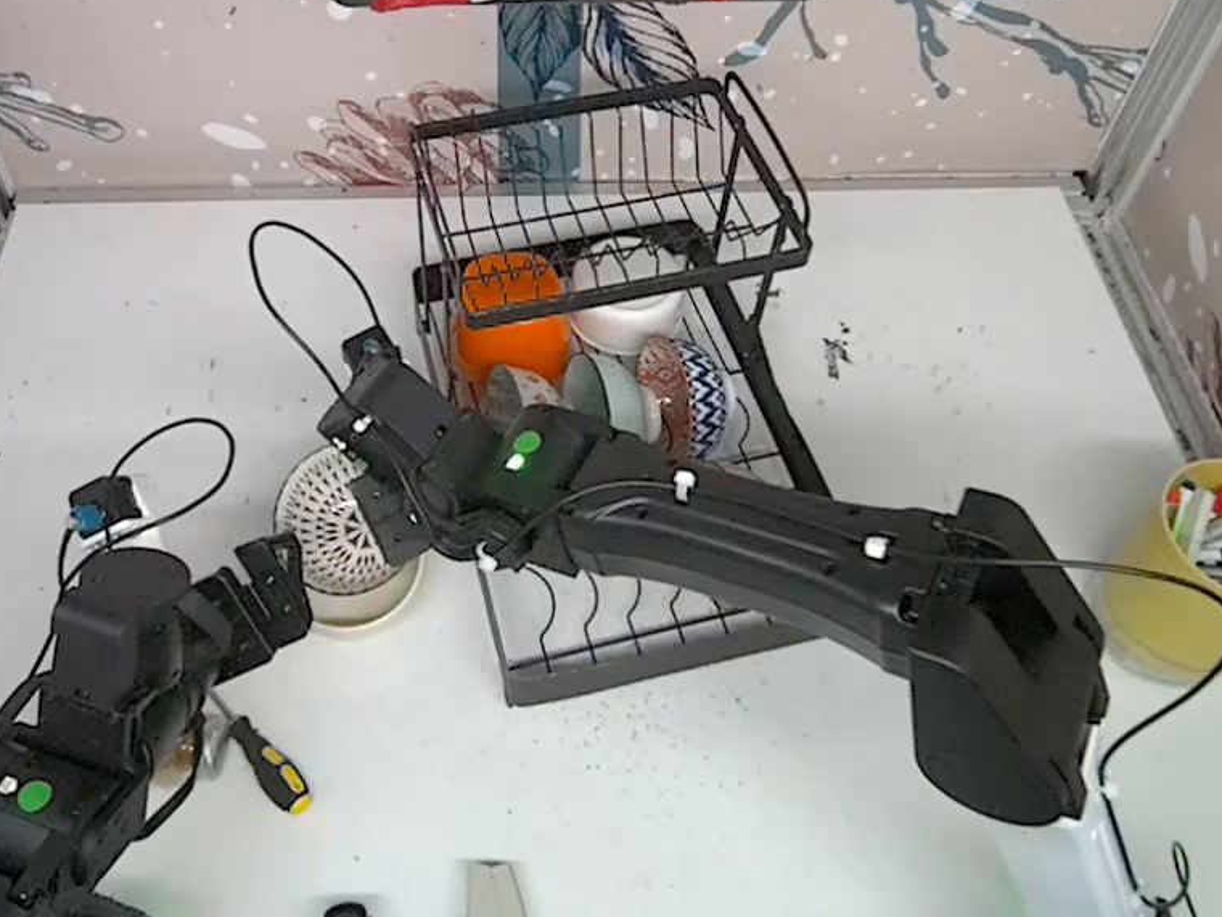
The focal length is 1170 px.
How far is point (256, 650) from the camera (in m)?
0.712
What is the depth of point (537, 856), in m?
0.822
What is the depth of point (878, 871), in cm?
81.3
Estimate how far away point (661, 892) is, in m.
0.806
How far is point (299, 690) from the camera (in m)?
0.898
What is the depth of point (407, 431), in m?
0.647
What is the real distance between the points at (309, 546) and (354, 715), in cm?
13.2
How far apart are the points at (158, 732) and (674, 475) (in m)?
0.311
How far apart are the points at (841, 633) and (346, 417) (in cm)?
27.9
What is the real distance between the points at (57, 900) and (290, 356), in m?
0.275
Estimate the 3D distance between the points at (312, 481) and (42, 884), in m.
0.385
